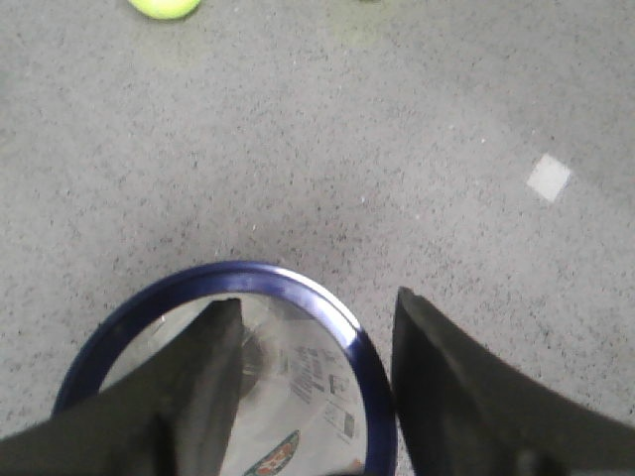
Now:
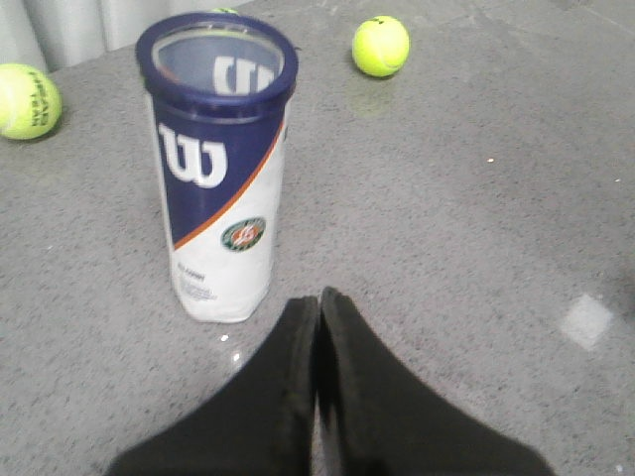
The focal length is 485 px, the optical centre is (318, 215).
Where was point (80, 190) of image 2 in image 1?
[9, 243]
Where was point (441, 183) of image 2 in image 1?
[465, 157]
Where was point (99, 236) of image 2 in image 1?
[50, 310]
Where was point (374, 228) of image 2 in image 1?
[393, 236]
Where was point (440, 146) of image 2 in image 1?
[458, 100]
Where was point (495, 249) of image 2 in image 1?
[535, 241]
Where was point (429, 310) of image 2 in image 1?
hidden
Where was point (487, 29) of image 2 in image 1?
out of view
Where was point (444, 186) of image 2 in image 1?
[469, 161]
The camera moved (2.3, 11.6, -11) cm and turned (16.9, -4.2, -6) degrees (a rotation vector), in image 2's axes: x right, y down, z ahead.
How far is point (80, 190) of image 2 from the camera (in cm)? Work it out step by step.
In image 1: (9, 243)
Lens distortion: small
Corrected for the turn = (9, 243) rotated by (-16.9, 4.2, 6) degrees = (34, 357)
Disparity in y = 357 - 190 = 167 px
Pixels from centre = 357 - 215 = 142 px
Depth = (focal length * move down - pixels from centre * move ahead) / disparity = (485 * 11.6 - 142 * (-11)) / 167 = (5626 - (-1562)) / 167 = 7188 / 167 = 43.0 cm
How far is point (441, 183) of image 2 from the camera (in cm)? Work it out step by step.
In image 1: (465, 157)
Lens distortion: small
Corrected for the turn = (465, 157) rotated by (-16.9, 4.2, 6) degrees = (505, 320)
Disparity in y = 320 - 183 = 137 px
Pixels from centre = 320 - 215 = 105 px
Depth = (focal length * move down - pixels from centre * move ahead) / disparity = (485 * 11.6 - 105 * (-11)) / 137 = (5626 - (-1155)) / 137 = 6781 / 137 = 49.5 cm
